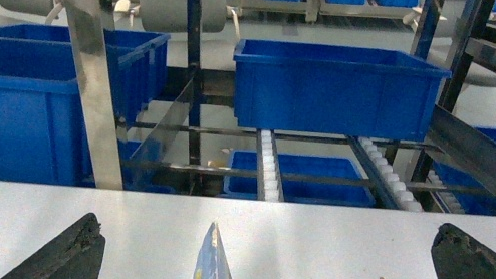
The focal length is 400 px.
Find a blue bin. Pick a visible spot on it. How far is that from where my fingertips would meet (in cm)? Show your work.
Where the fingertips would meet: at (270, 229), depth ≈ 10.1 cm
Blue bin: at (375, 103), depth ≈ 89.2 cm
Forward = object depth − fingertip depth = 89.2 − 10.1 = 79.1 cm
Right of the fingertips ≈ 30.2 cm
Down from the fingertips ≈ -10.0 cm
Distance = √(forward² + right² + down²) = √(79.1² + 30.2² + (-10.0)²) = 85.3 cm
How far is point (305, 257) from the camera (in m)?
0.454
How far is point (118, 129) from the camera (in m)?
0.493
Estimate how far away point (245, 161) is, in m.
1.319
